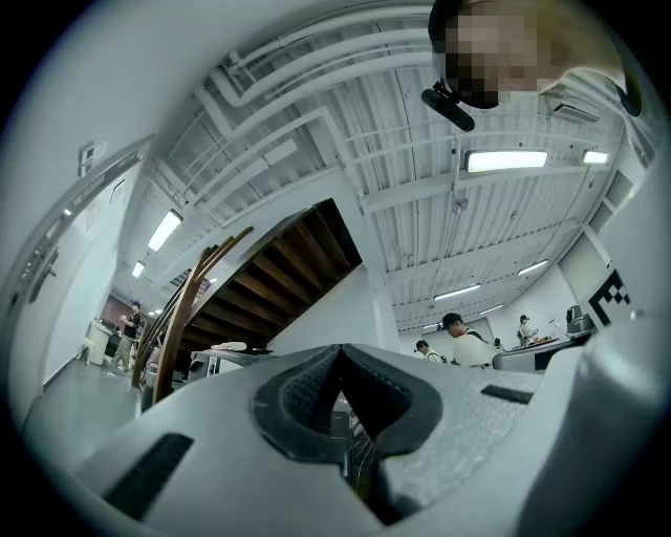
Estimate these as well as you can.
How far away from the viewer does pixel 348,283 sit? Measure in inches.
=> 95.7 inches
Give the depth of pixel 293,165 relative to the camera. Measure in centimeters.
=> 137.6 centimeters
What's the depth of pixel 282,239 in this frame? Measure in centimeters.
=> 165.5 centimeters
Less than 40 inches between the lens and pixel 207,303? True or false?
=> false
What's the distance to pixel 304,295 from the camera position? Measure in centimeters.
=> 224.9 centimeters
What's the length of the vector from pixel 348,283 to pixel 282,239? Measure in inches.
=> 48.3 inches
